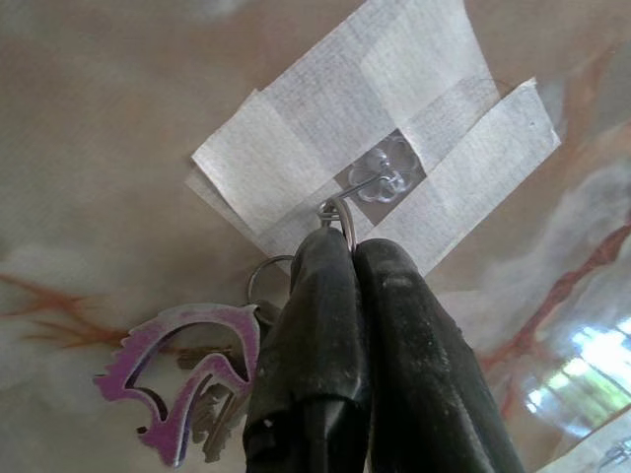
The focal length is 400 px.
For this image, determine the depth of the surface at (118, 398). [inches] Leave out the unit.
5.0
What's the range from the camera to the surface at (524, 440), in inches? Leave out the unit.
9.7
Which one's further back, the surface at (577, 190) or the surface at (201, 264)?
surface at (577, 190)
